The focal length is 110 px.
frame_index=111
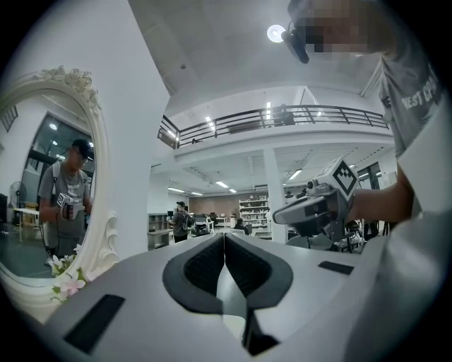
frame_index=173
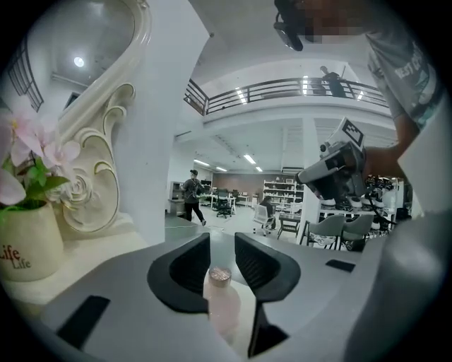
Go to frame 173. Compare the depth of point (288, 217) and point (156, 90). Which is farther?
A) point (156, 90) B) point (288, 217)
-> B
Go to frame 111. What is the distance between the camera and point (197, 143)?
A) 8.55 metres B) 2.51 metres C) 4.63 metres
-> B
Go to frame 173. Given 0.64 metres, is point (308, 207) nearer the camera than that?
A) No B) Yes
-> A
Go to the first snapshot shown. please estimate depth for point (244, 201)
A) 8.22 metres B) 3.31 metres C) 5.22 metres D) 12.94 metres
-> C
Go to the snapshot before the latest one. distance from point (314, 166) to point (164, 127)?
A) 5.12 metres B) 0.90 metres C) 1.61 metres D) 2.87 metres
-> A
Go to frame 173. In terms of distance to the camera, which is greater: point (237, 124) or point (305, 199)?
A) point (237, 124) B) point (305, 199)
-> A
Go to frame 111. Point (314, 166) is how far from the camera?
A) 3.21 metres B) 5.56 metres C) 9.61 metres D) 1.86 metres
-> A
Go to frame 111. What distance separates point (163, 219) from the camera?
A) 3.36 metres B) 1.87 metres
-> A
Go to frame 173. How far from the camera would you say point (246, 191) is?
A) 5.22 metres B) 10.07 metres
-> A
